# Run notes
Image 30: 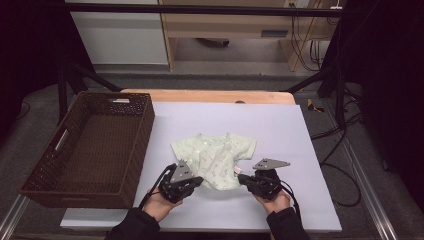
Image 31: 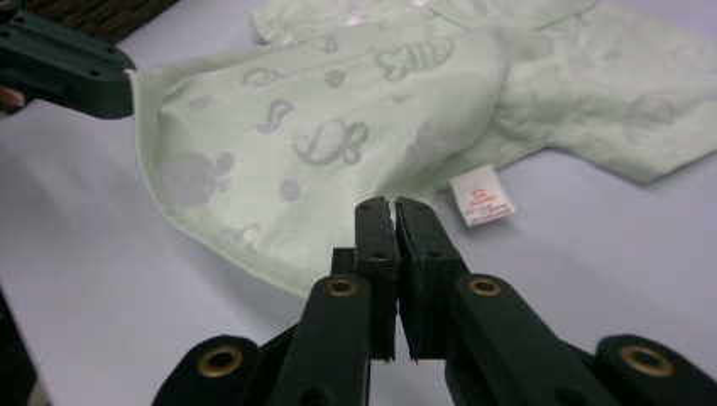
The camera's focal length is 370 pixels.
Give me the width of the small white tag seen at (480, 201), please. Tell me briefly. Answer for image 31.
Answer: 2.1 cm or so.
